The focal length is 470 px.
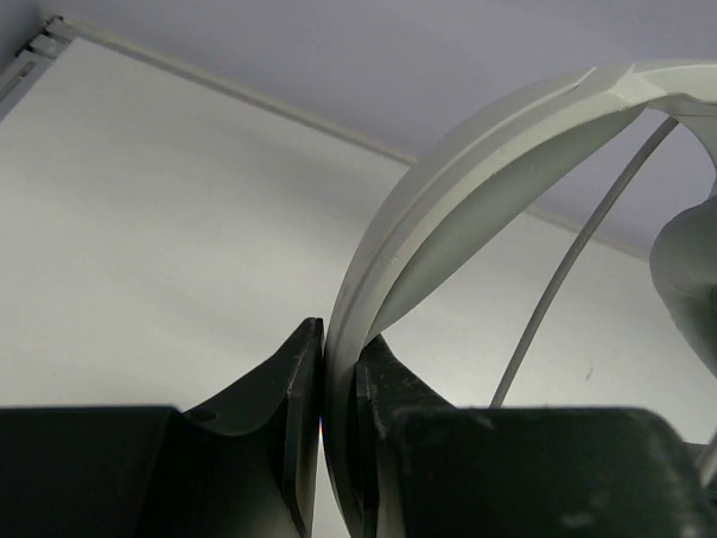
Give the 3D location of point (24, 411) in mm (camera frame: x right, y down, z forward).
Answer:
(-25, 11, 34)

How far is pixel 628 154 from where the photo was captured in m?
0.507

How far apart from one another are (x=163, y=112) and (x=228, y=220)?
0.489 feet

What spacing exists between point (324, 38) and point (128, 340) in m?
0.345

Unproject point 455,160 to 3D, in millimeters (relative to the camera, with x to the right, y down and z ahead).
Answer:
(21, -23, 101)

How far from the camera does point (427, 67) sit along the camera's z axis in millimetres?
475

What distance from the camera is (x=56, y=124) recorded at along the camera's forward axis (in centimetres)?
45.4

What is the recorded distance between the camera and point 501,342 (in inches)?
19.12

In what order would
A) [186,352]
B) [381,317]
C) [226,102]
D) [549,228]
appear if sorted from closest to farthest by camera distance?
1. [381,317]
2. [186,352]
3. [226,102]
4. [549,228]

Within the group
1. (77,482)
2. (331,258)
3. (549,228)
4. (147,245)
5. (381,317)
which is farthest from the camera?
(549,228)

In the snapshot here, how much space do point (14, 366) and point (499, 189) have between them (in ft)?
1.282

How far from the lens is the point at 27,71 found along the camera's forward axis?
0.481 metres

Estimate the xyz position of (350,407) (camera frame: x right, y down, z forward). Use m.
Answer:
(-0.002, 0.033, 0.111)

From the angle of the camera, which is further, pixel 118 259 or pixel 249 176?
pixel 249 176

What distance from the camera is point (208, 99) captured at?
0.522 m

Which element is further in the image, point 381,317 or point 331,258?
point 331,258

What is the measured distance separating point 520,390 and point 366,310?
16.22 inches

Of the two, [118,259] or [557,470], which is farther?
[118,259]

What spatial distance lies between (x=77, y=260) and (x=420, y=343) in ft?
1.055

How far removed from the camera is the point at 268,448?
6.1 cm

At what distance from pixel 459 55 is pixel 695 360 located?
453 mm

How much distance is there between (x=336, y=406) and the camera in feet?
0.364

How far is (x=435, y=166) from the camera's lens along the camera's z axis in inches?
4.15
